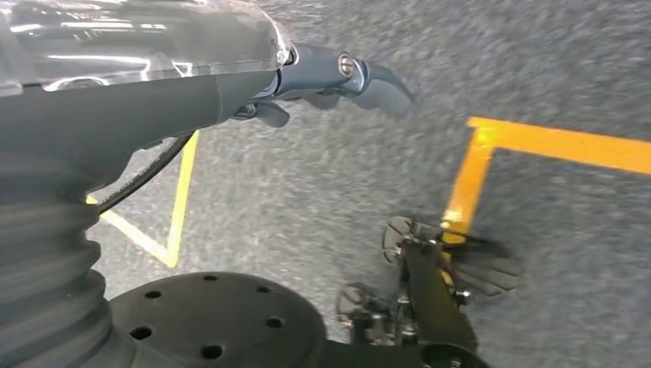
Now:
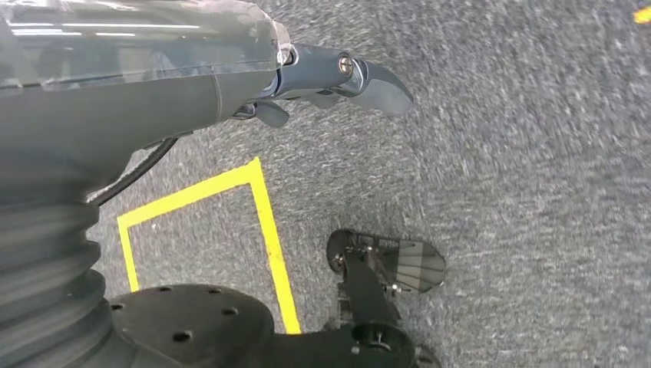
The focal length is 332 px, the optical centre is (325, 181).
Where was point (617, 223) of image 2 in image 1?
out of view
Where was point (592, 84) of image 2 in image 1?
out of view
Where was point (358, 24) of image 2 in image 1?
out of view
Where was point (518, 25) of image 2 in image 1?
out of view
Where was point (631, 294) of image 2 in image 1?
out of view
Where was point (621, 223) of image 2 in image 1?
out of view
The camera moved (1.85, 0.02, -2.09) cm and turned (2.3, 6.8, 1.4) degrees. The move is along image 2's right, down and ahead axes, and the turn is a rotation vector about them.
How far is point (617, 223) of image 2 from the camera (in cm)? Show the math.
In image 1: out of view, so can't triangulate
Depth by eye ≈ 29.0 cm
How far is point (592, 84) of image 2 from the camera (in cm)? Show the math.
In image 1: out of view, so can't triangulate
Depth by eye ≈ 30.5 cm
